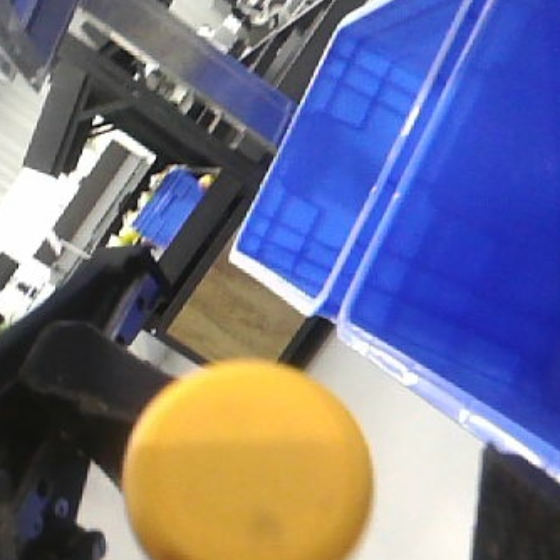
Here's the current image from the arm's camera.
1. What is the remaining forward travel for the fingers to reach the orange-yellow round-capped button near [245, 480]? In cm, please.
0.6
